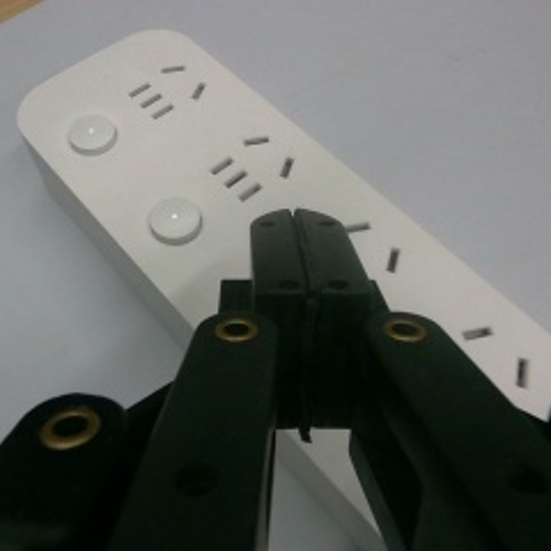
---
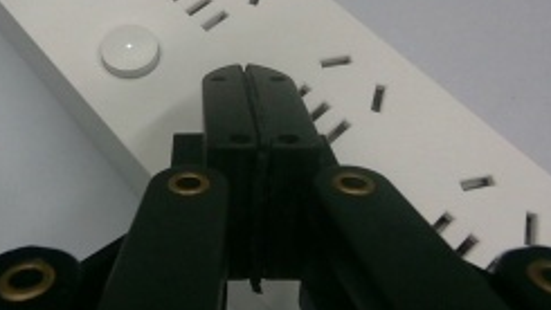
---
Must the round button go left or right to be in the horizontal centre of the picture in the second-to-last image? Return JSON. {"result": "right"}
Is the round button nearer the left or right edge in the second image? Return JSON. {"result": "left"}
